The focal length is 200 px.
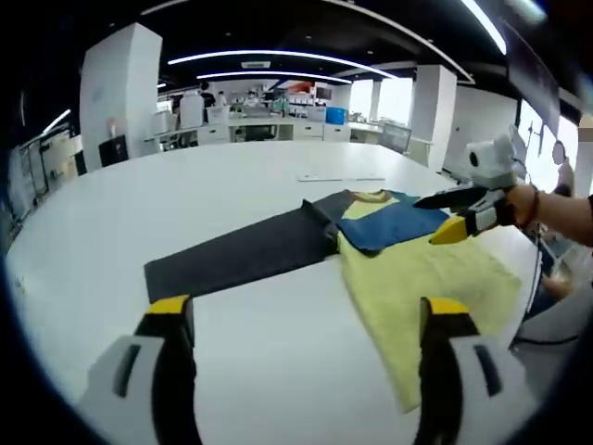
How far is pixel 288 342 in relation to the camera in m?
0.167

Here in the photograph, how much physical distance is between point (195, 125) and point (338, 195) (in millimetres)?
2237

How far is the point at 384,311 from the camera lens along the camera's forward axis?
0.201 meters

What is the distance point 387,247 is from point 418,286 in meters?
0.090

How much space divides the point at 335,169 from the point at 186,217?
485 mm

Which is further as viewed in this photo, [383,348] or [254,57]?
[254,57]

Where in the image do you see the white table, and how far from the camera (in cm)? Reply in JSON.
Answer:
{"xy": [185, 198], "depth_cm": 40.4}

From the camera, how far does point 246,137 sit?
302.6 centimetres

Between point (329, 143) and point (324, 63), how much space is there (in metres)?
6.269

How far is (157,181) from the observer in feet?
1.626

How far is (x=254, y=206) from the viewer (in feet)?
1.292

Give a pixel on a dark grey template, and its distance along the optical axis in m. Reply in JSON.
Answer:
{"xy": [245, 255], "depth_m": 0.269}

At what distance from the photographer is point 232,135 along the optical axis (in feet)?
7.333

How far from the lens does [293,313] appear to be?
0.648 feet

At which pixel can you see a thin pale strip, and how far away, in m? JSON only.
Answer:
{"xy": [337, 178], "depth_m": 0.562}

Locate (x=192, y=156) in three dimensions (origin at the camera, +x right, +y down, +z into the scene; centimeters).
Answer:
(-50.0, -27.8, 73.6)

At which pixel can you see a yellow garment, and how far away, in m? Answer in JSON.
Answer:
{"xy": [422, 274], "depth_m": 0.250}

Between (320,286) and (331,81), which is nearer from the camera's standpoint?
(320,286)

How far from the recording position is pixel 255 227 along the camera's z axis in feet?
1.078

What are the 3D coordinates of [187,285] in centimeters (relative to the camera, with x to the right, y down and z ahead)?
(-15.0, 8.5, 20.9)

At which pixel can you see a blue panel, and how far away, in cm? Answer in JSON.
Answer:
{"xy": [389, 222], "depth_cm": 36.4}

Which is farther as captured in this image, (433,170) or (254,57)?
(254,57)
